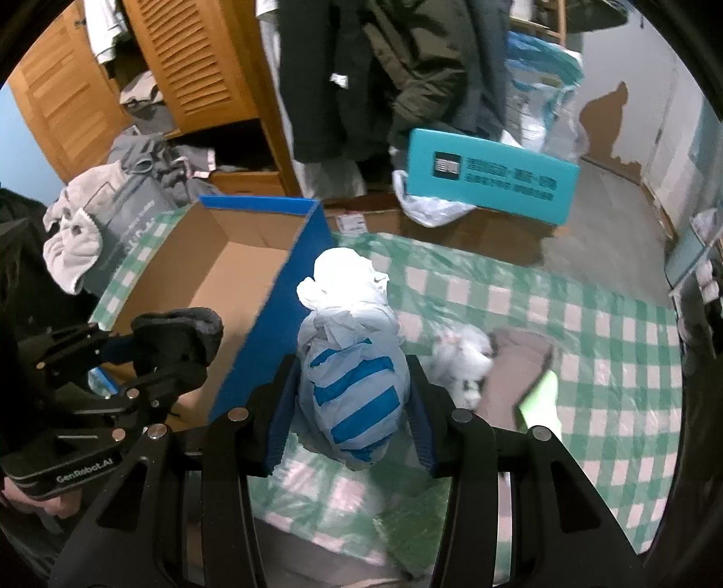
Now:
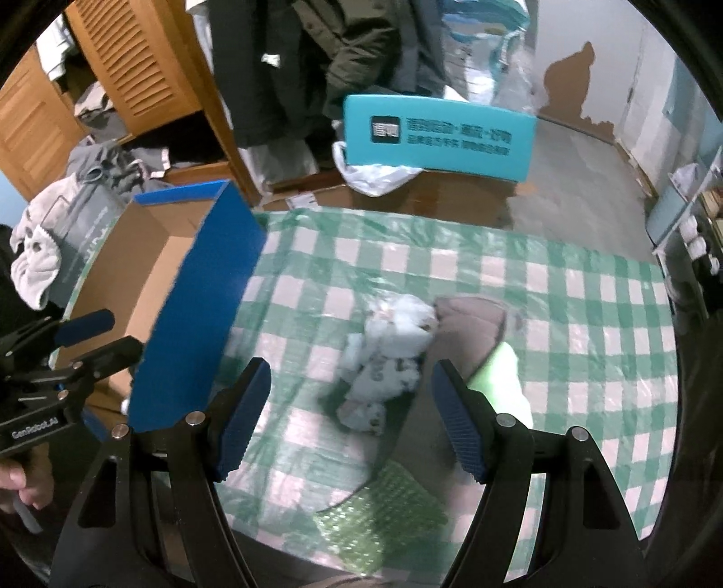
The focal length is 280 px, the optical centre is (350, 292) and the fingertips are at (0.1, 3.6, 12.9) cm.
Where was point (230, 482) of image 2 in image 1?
[293, 487]
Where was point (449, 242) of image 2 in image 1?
[504, 281]
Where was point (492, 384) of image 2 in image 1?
[536, 406]
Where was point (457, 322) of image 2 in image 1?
[513, 352]
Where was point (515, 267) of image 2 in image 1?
[556, 307]
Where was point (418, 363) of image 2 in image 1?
[478, 385]
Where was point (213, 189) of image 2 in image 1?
[299, 206]
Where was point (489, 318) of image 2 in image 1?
[539, 350]
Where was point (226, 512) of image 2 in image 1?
[279, 514]
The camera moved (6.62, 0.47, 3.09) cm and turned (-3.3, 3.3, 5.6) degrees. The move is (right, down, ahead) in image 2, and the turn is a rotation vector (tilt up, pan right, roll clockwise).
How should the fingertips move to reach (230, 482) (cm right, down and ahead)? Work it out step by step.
Match in image 1: (293, 487)
Lens distortion: too large to triangulate
Depth by eye ≈ 21.5 cm
Right of the camera ≈ -12.0 cm
Down from the camera ≈ 19.1 cm
Offset = (right, down, depth) - fingertips = (-12.0, 19.1, 21.5) - (0.1, 3.6, 12.9) = (-12.1, 15.5, 8.6) cm
Is that point where the fingertips would close? no
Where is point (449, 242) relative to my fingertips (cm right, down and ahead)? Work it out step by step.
Match in image 1: (504, 281)
Lens distortion: too large to triangulate
Depth by eye ≈ 30.8 cm
Right of the camera ≈ 11.7 cm
Down from the camera ≈ -5.8 cm
Offset = (right, down, depth) - fingertips = (11.7, -5.8, 30.8) - (0.1, 3.6, 12.9) = (11.6, -9.4, 17.9) cm
Is that point where the fingertips would close? no
